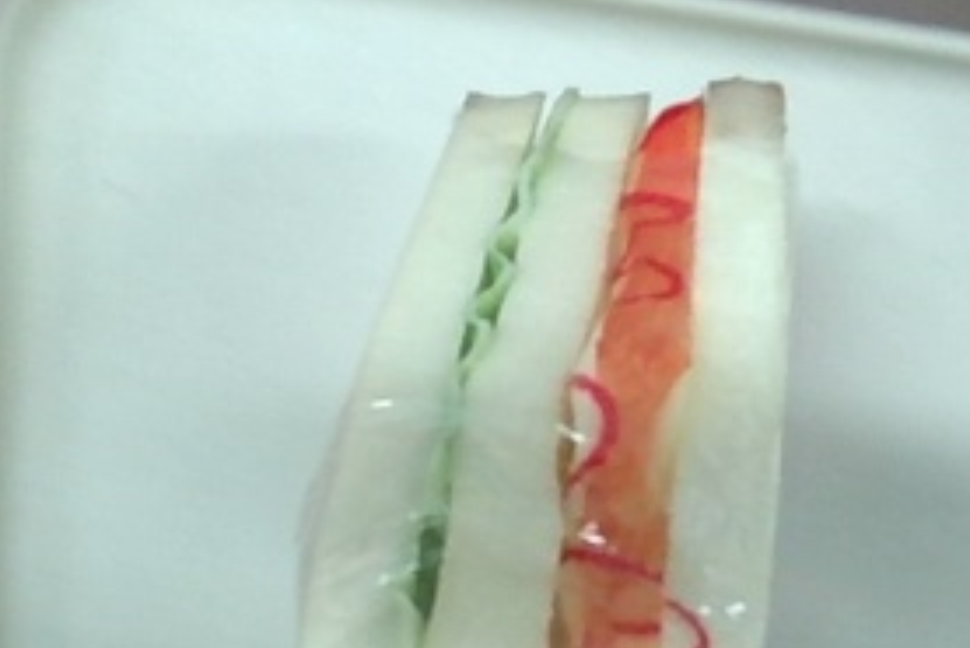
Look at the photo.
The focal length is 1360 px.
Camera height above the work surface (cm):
27.5
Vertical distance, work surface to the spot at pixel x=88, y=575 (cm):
0.0
